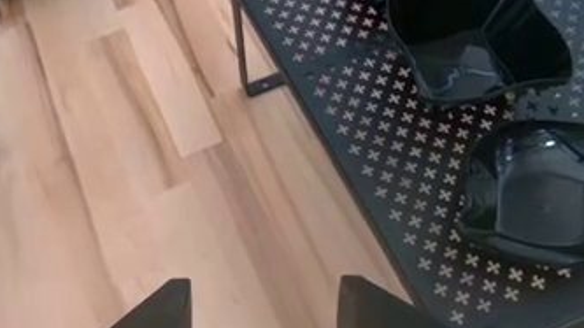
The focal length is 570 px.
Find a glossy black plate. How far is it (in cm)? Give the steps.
Position in the image: (560, 176)
Opposite edges: (549, 263), (573, 123)
Size in the image = √((573 - 549)² + (263 - 123)²) = 142 px
True size ≈ 7.6 cm
Distance = focal length · true size / size in the image = 570 · 7.6 / 142 = 30.5 cm
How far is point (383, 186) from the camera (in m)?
0.331
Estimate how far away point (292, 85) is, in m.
0.375
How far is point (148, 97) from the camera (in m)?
0.553
